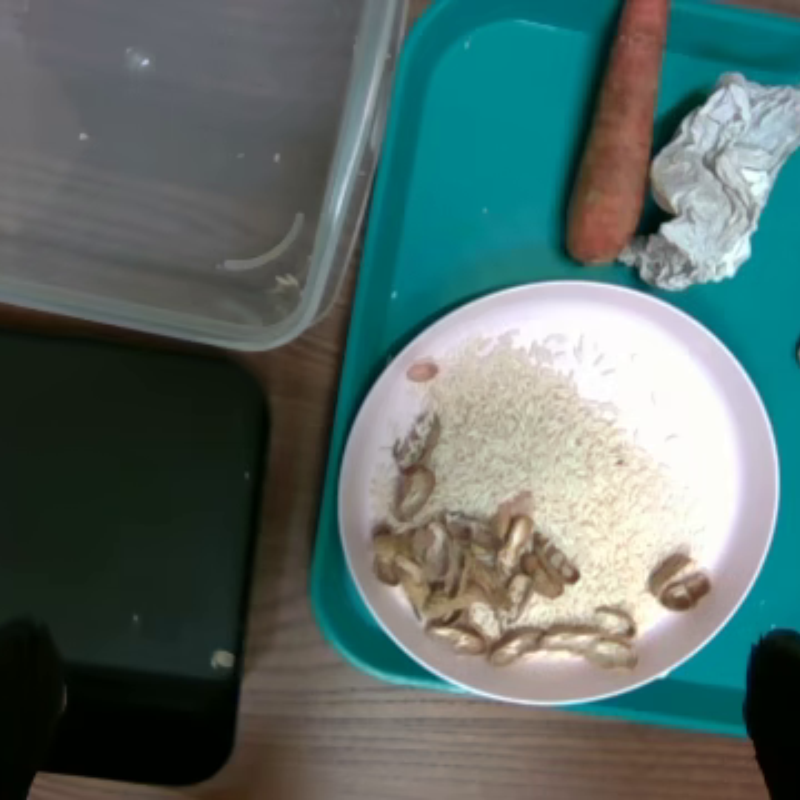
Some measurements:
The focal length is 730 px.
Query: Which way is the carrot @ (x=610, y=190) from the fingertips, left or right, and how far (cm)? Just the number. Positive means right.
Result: 8
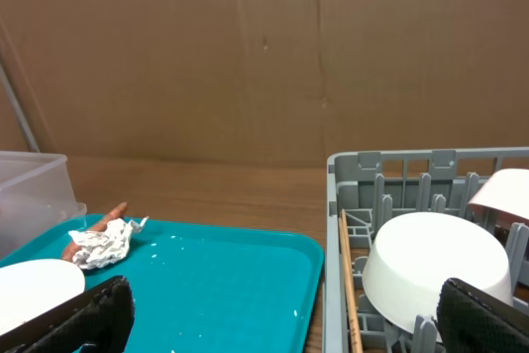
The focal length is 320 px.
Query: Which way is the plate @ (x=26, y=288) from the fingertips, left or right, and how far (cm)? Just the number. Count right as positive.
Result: -30
